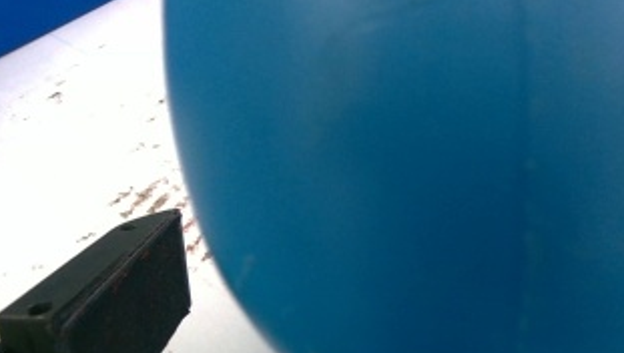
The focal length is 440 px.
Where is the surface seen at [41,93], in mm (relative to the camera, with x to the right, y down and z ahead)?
(-181, -56, 313)

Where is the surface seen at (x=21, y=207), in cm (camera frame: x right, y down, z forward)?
(-15.3, 1.7, 24.3)

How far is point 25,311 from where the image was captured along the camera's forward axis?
0.207ft

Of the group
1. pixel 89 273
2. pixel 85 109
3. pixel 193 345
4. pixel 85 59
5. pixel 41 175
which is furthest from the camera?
pixel 85 59

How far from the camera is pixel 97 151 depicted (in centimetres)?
26.7

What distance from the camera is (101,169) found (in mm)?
257

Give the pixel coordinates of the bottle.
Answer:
(488, 183)

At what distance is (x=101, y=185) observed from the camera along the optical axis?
0.248 meters

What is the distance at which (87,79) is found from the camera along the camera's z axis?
0.319 m

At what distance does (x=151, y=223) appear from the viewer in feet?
0.292

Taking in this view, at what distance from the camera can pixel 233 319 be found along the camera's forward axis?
0.608ft

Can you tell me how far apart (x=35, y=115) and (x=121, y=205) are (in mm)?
112

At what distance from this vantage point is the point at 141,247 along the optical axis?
80mm

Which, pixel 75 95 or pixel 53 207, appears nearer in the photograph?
pixel 53 207

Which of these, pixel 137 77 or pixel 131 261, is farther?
pixel 137 77

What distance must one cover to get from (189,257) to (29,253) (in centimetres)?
8.1

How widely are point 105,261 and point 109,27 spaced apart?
0.343m
